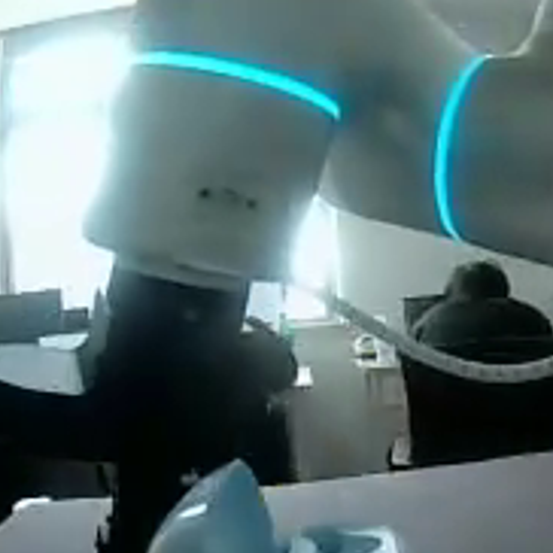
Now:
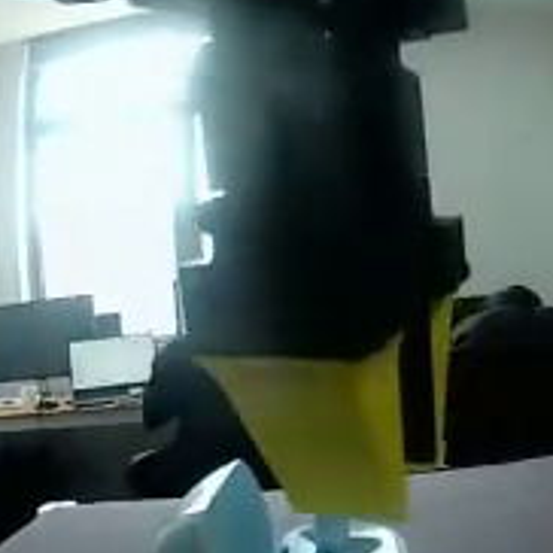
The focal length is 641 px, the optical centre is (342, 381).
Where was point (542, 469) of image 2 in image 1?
[505, 469]
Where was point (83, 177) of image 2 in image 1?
[54, 171]
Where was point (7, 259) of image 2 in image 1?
out of view
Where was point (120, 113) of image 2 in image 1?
[92, 107]
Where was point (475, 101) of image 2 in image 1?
hidden
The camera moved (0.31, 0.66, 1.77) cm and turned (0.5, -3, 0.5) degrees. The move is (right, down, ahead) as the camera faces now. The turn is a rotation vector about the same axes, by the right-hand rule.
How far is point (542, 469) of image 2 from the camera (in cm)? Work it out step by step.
In image 1: (505, 469)
Lens distortion: too large to triangulate
Estimated depth ≈ 65.6 cm
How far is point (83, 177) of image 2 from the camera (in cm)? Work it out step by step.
In image 1: (54, 171)
Lens distortion: too large to triangulate
Estimated depth ≈ 273.5 cm
